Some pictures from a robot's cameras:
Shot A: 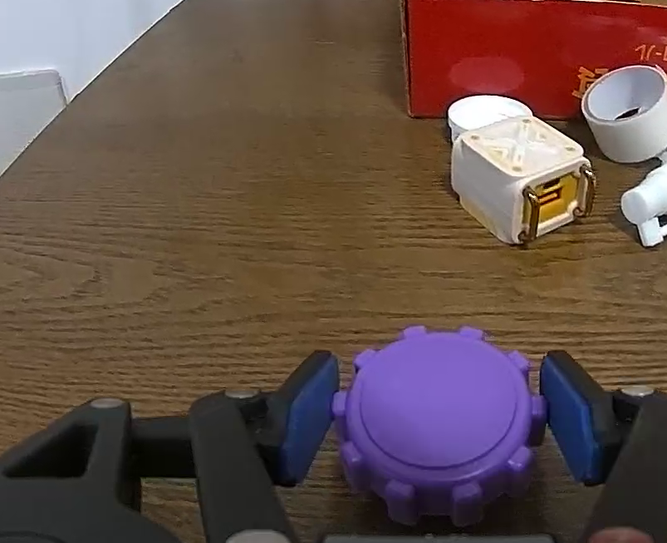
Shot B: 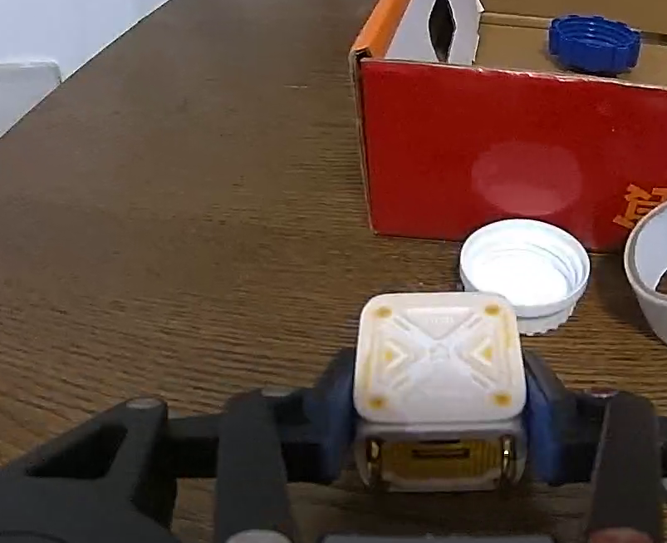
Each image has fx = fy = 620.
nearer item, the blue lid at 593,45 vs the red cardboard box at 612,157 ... The red cardboard box
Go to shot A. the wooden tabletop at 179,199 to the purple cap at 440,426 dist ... 19 cm
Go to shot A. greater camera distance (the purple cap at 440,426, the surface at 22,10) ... The surface at 22,10
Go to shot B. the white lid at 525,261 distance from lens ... 18 cm
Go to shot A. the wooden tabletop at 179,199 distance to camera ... 28 cm
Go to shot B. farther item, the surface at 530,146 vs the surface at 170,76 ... The surface at 170,76
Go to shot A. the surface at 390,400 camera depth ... 14 cm
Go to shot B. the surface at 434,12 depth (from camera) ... 26 cm
